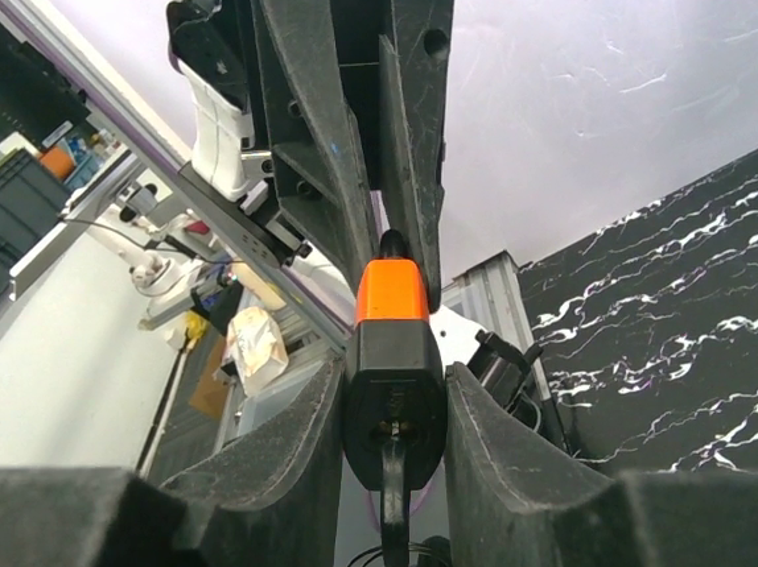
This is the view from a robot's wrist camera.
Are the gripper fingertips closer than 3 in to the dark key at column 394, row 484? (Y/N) Y
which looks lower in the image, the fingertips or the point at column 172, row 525 the point at column 172, row 525
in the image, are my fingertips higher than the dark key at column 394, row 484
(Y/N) Y
